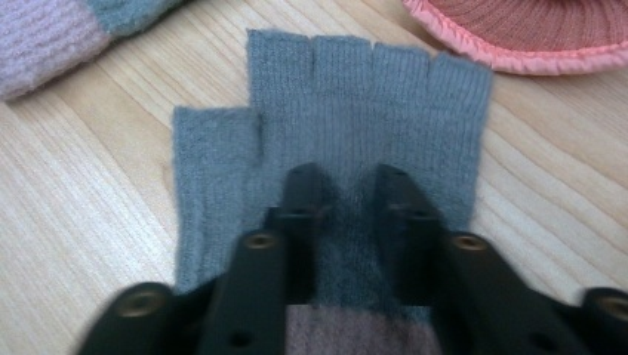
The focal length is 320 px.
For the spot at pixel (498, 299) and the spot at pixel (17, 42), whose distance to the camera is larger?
The spot at pixel (17, 42)
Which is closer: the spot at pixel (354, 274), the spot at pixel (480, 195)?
The spot at pixel (354, 274)
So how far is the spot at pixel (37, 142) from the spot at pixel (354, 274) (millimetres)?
About 131 millimetres
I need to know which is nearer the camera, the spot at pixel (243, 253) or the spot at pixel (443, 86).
The spot at pixel (243, 253)
